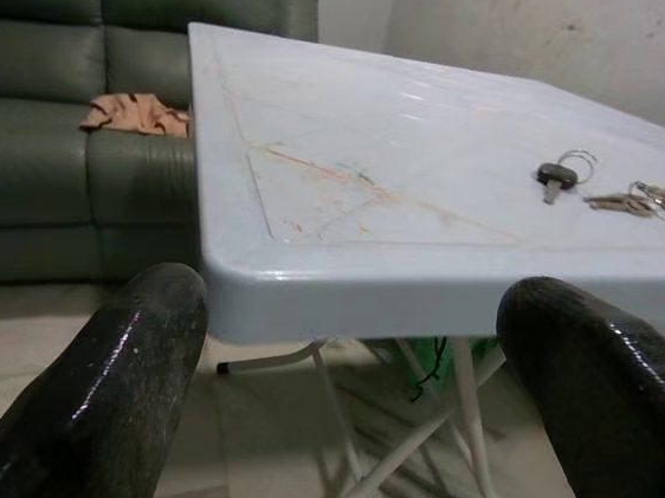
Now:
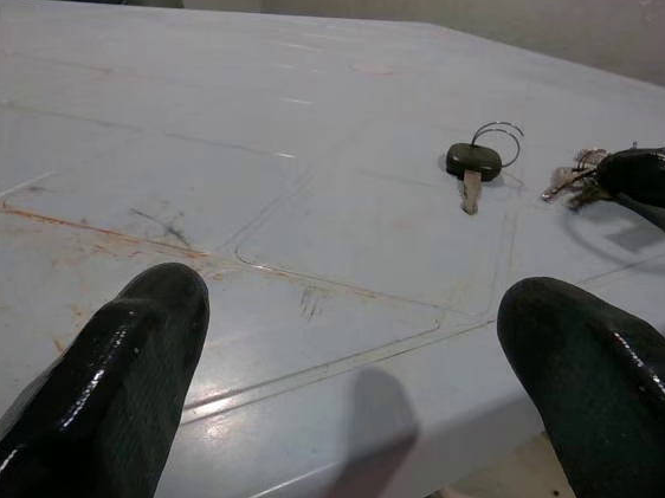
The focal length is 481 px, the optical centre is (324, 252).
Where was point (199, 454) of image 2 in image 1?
[395, 257]
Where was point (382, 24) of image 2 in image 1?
[497, 77]
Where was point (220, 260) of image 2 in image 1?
[392, 194]
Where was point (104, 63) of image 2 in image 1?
[291, 79]
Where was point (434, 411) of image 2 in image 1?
[512, 272]
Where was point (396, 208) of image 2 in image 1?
[498, 192]
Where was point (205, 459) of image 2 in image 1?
[398, 259]
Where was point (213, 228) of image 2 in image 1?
[385, 180]
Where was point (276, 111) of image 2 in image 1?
[415, 127]
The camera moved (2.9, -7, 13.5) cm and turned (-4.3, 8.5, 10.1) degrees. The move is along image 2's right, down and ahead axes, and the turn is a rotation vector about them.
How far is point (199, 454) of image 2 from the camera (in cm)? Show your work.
Match in image 1: (395, 257)
Lens distortion: small
Without the rotation = (395, 257) rotated by (4.3, -8.5, -10.1) degrees = (320, 215)
Shift in y = 215 − 454 = -239 px
Pixels from centre = 215 − 252 = -37 px
Depth = (focal length × move down − pixels from centre × move ahead) / shift = (481 × (-7) − (-37) × 13.5) / (-239) = (-3367 − (-499.5)) / (-239) = -2867.5 / (-239) = 12.0 cm
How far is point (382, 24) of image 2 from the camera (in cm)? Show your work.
Match in image 1: (497, 77)
Lens distortion: small
Without the rotation = (497, 77) rotated by (4.3, -8.5, -10.1) degrees = (389, 21)
Shift in x = 389 − 382 = 7 px, too small to triangulate
Depth by eye ≈ 82.5 cm
